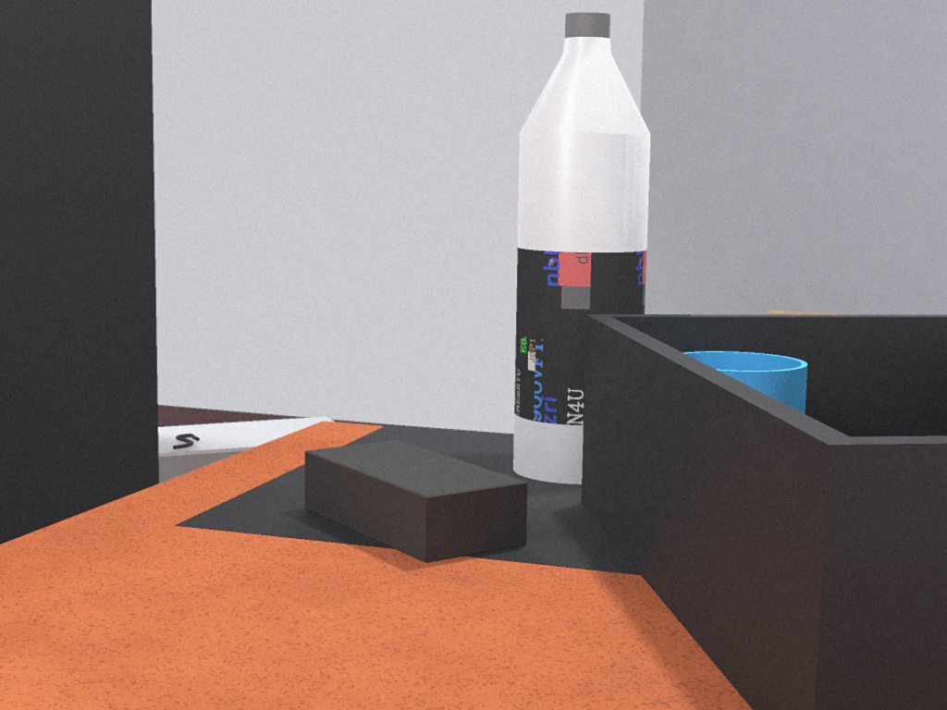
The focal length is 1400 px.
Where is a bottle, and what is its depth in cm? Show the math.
Position in the image: (574, 240)
Endpoints: (575, 484), (588, 12)
Apparent span = sqrt((588 - 575)^2 + (484 - 12)^2) = 472 px
True span ≈ 31.2 cm
Depth = focal length * true span / apparent span = 1400 * 31.2 / 472 = 92.5 cm
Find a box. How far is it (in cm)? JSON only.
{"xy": [416, 499], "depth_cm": 75.1}
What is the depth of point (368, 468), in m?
0.81
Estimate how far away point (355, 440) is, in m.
1.07
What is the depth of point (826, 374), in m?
0.88
